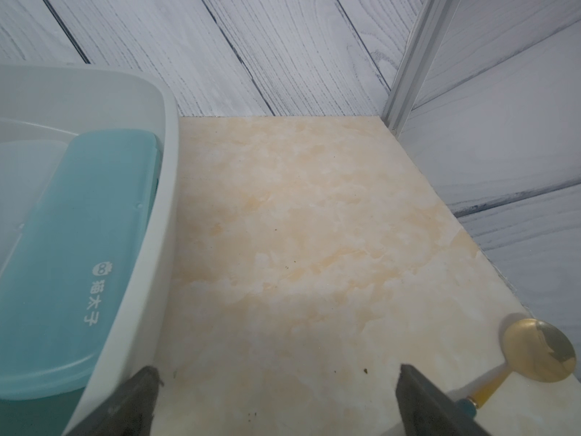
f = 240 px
### If you measured straight from the box wall @ (146, 264) to the spot at pixel (26, 367) with a ruler, what would you get?
about 3.0 inches

### Give me the range from the camera to the box wall @ (146, 264).
about 4.0 inches

### From the teal case @ (59, 264), how far is the spot at pixel (330, 383)?
about 7.3 inches

### Out of the spot at pixel (374, 56) and the teal case @ (59, 264), which one is the farther away?
the spot at pixel (374, 56)

